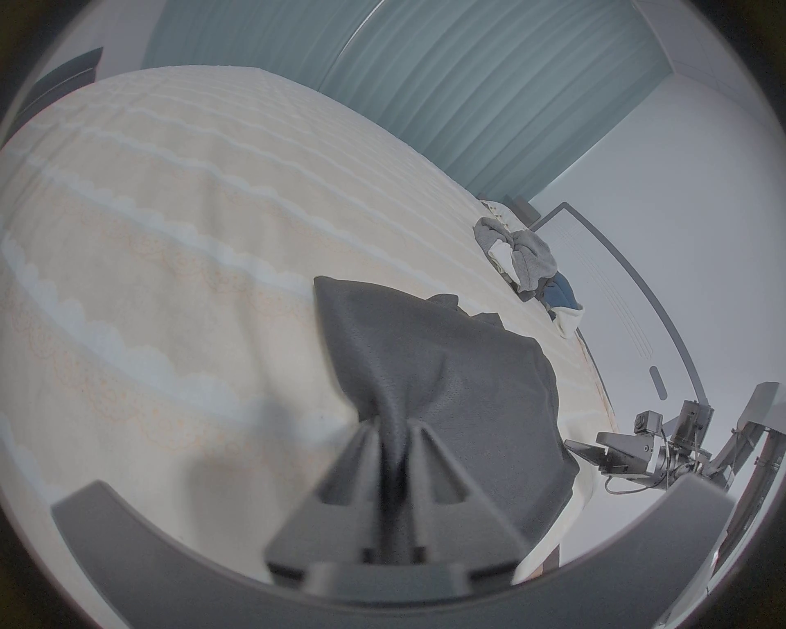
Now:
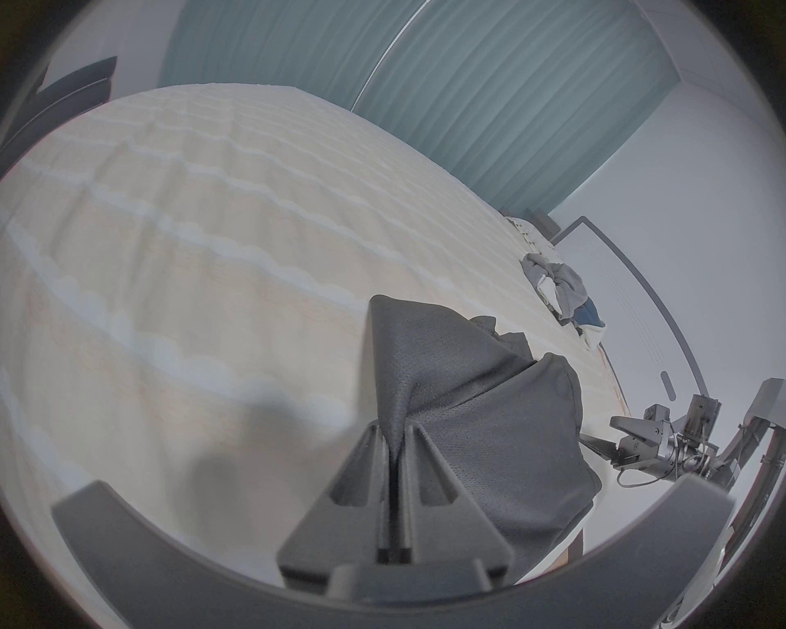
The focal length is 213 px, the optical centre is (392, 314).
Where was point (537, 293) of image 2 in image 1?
[488, 259]
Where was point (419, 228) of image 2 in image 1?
[282, 153]
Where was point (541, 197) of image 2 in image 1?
[522, 184]
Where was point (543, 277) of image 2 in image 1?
[498, 241]
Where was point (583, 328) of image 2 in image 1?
[557, 311]
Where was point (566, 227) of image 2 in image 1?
[547, 213]
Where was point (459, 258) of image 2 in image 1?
[332, 184]
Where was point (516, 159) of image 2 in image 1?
[493, 142]
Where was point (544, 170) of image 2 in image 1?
[523, 154]
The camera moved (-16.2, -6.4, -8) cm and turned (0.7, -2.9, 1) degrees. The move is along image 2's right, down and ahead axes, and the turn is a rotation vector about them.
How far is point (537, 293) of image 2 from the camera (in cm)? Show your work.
In image 1: (488, 259)
Lens distortion: too large to triangulate
Depth by eye: about 51.1 cm
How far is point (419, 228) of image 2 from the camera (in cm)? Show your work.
In image 1: (282, 153)
Lens distortion: too large to triangulate
Depth by eye: about 28.5 cm
